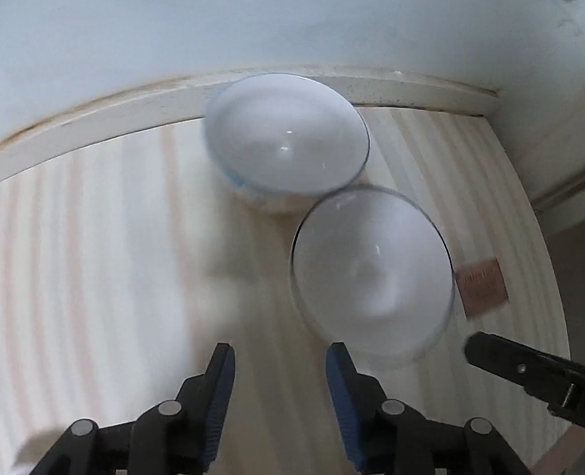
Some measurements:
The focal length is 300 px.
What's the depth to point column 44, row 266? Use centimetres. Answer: About 21.2 cm
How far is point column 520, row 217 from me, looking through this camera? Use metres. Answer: About 0.333 m
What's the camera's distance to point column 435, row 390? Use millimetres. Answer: About 231 mm
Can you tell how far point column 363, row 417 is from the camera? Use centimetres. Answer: About 6.7 cm
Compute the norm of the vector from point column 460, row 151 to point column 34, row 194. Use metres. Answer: About 0.510 m
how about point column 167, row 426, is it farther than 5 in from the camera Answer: No
